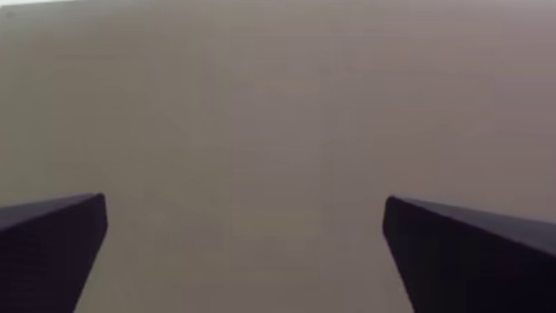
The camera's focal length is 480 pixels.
Distance of pixel 504,53 relative to pixel 131,79 (centimetres)?
Answer: ~37.0 cm.
Distance of pixel 451,155 relative to pixel 348,115 (centimetres)?
Answer: ~8.7 cm.
Distance of pixel 180,50 relative to pixel 501,64 (centimetres)?
Answer: ~31.7 cm.
Which is closer to the camera if you compare pixel 504,53 and pixel 348,115?
Answer: Pixel 348,115.
Tell me the distance from the viewpoint to pixel 484,102. In centimetres, please.
Answer: ~38.9 cm.
Distance of pixel 131,79 from the lens (centimetres)?
Answer: ~39.2 cm.
